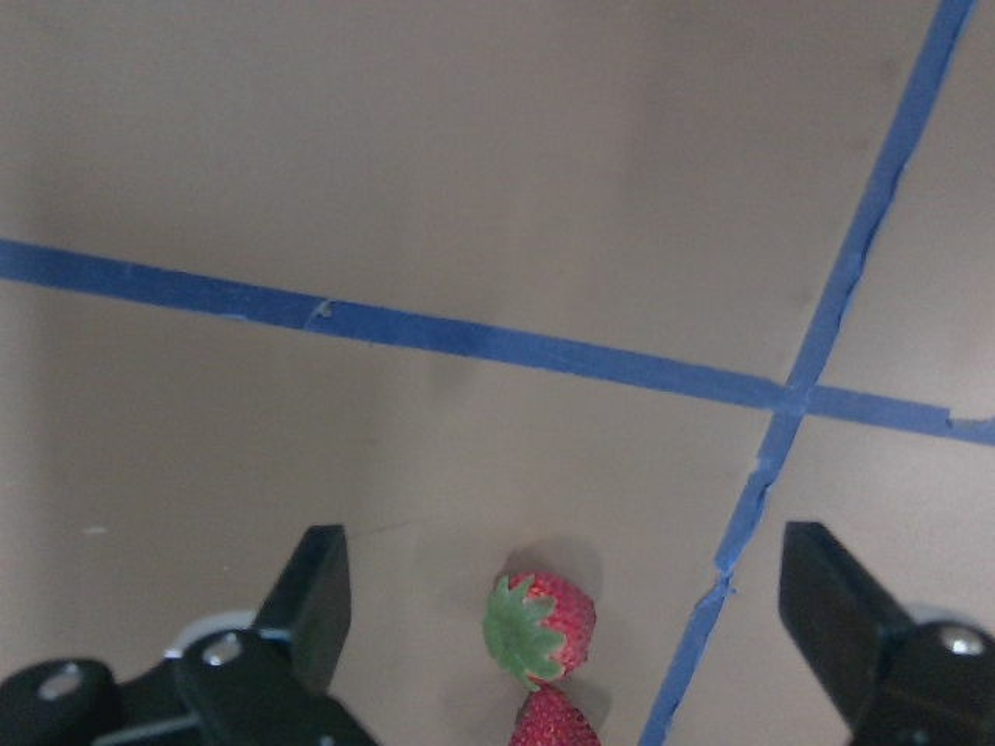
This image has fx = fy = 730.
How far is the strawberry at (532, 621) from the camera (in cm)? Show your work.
True span ≈ 3.1 cm
Opposite edges: (495, 591), (582, 661)
Apparent span = √((582 - 495)² + (661 - 591)²) = 112 px
Depth = focal length × true span / apparent span = 730 × 3.1 / 112 = 20.2 cm
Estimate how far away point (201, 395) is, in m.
0.189
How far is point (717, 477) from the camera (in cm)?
22.2
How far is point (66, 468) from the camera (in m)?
0.191
